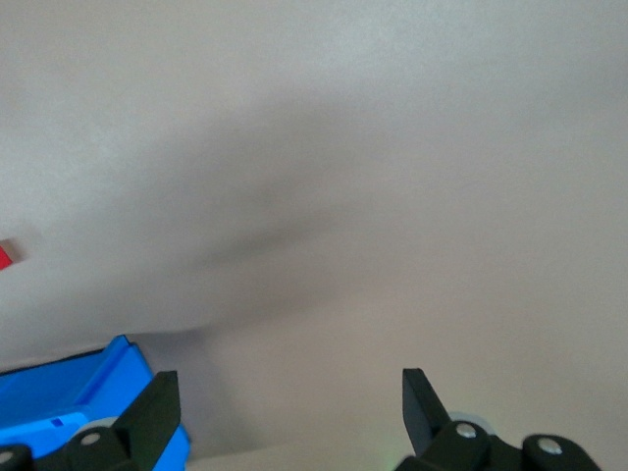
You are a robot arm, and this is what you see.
**What's the front-to-back distance from the point at 427,124 to the point at 444,274, relative to the camera, in mm? A rough figure will do.**
about 75 mm

**Is the point at 239,296 or is the point at 241,153 the farther one from the camera?**
the point at 239,296

**What is the distance between the point at 241,153 and the point at 563,249, measured point to point, in mm? A rough figure will do.**
about 433 mm

**I need the actual distance from the point at 36,286 to the point at 444,274, not the on-screen one. Measure in mm. A rough figure will do.**
about 578 mm

**Check whether the point at 293,43 lies at a greater depth than the point at 563,249. Write 1 for yes and 0 for no.**
0

**I want to know how far the point at 36,286 is from the camera. Measure in mm. A rough figure will do.**
about 542 mm

**Find the distance between the point at 427,124 and the point at 293,43. Measure in mm. A rough figure will do.**
about 175 mm

